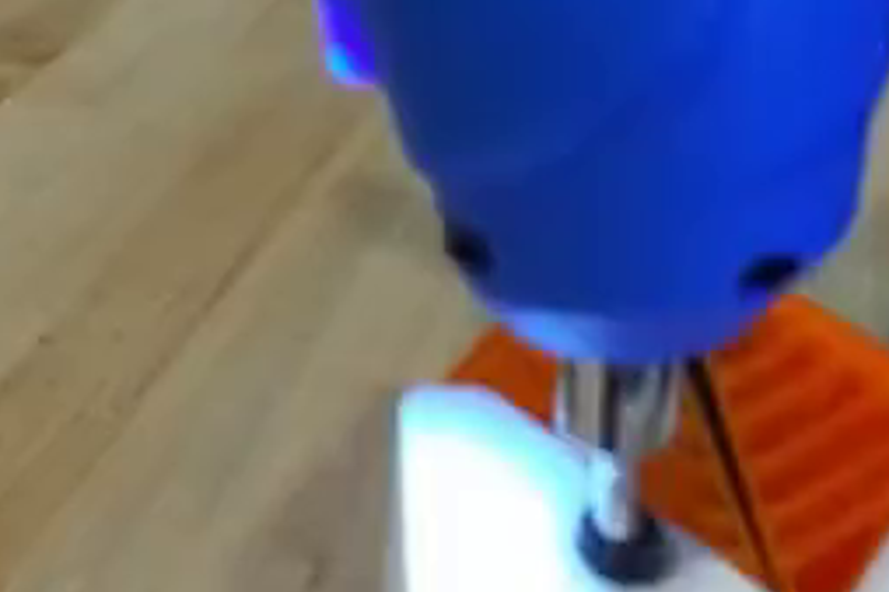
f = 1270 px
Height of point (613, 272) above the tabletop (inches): 8.9
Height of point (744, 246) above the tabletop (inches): 8.9
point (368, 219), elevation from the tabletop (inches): 0.0
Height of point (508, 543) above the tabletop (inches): 8.3
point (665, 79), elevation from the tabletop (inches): 9.5
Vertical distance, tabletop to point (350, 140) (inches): 0.0
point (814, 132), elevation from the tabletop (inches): 9.3
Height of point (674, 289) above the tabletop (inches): 8.8
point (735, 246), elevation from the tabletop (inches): 8.9
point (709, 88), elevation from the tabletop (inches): 9.5
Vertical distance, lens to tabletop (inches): 11.2
